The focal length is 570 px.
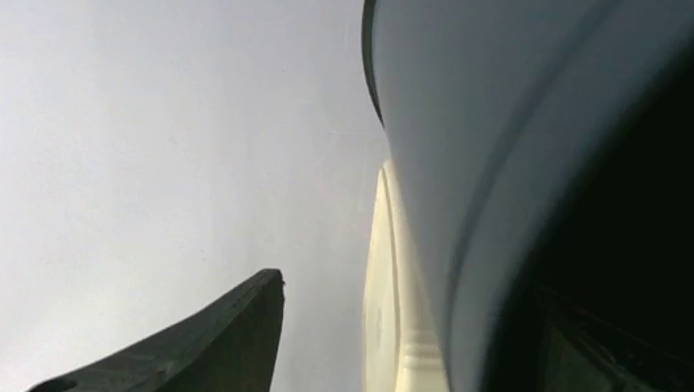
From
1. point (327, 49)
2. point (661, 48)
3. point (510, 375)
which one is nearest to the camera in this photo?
point (661, 48)

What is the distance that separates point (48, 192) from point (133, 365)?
75.7cm

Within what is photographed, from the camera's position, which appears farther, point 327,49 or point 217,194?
point 217,194

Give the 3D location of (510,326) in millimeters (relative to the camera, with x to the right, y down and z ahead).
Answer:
(31, 25, 104)

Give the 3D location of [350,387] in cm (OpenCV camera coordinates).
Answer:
(0.7, 29.2, 86.2)

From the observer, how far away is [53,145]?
732 mm

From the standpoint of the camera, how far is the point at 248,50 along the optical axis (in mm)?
678

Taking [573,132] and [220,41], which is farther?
[220,41]

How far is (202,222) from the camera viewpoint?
76.5 centimetres

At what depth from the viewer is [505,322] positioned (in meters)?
0.10

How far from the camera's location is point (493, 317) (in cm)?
10.4

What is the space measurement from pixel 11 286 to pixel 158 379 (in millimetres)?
858

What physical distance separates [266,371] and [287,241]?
2.114ft

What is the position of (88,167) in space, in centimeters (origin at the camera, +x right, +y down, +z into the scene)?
(-32.1, -3.5, 74.2)

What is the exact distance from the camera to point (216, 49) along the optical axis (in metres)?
0.68

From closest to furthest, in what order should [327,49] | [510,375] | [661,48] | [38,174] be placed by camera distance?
[661,48], [510,375], [327,49], [38,174]

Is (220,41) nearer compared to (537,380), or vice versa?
(537,380)

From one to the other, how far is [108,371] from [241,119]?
64.5 centimetres

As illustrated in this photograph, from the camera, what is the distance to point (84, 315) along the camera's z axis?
0.83 metres

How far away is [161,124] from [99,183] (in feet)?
0.39

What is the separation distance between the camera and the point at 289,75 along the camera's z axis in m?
0.69

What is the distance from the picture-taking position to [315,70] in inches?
26.88

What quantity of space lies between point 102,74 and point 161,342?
67.3 centimetres
